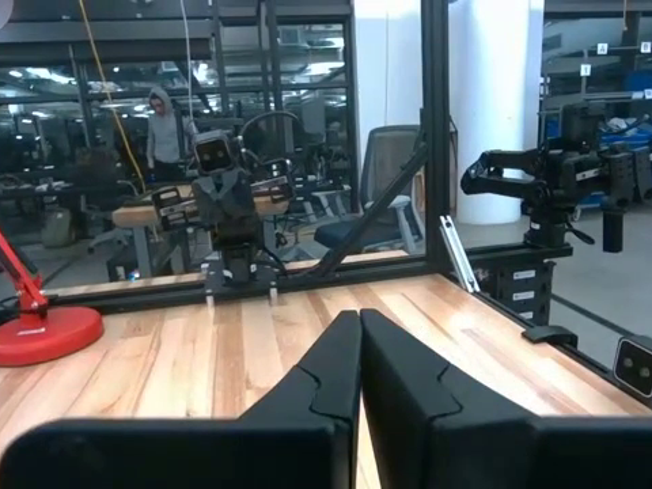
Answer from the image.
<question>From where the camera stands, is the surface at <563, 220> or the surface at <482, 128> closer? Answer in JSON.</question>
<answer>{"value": "surface at <563, 220>"}</answer>
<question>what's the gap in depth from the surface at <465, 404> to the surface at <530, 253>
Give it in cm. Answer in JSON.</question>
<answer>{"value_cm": 78}</answer>
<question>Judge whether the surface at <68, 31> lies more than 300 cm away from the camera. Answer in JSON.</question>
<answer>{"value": true}</answer>
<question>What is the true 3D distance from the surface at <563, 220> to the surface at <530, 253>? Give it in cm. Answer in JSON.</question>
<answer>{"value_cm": 9}</answer>
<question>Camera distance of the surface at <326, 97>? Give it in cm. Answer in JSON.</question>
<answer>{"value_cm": 431}</answer>
